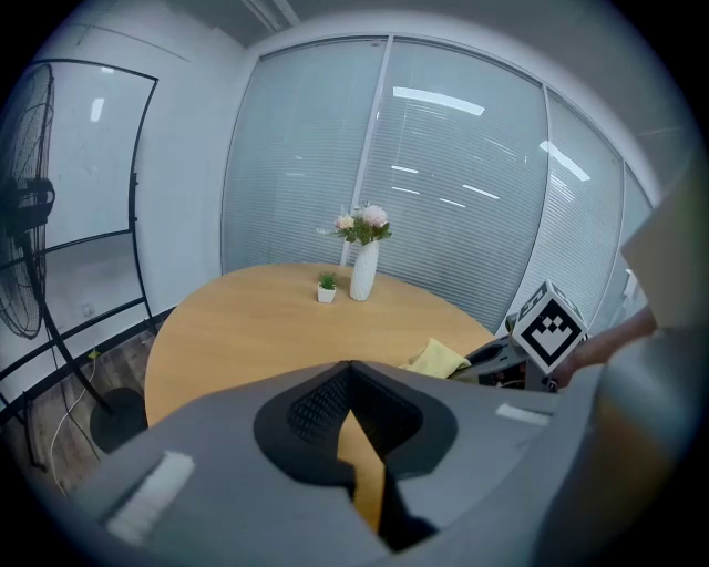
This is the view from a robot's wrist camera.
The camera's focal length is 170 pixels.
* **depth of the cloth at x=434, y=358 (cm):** 22.8
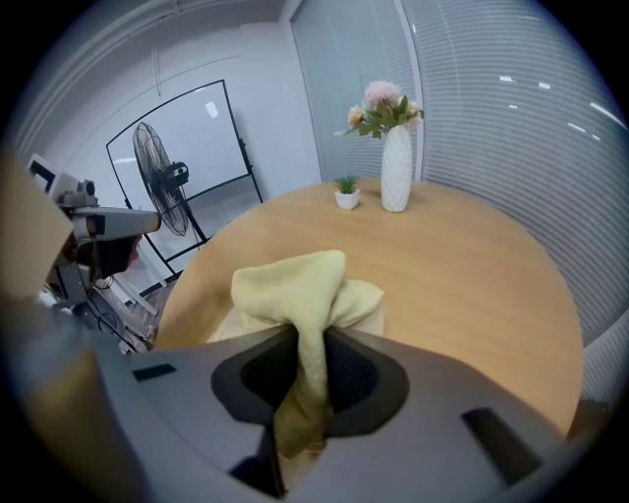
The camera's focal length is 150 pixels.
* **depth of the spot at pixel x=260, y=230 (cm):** 39.1
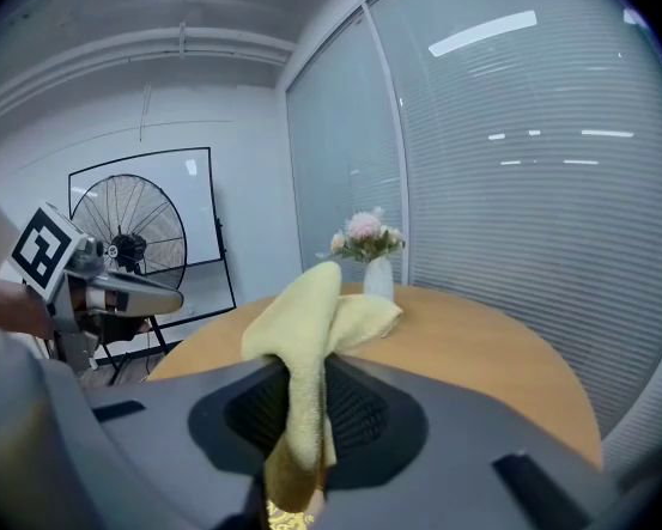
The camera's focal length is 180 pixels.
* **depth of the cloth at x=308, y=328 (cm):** 10.1
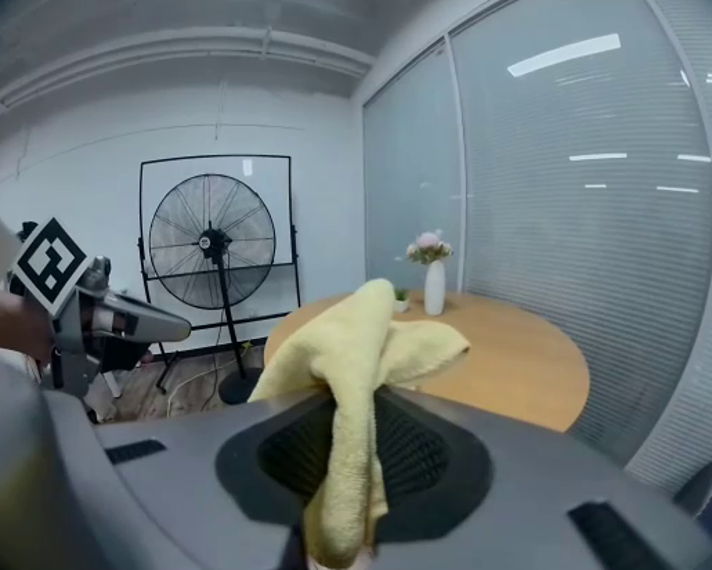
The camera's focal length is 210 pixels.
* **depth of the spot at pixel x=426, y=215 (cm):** 125.7
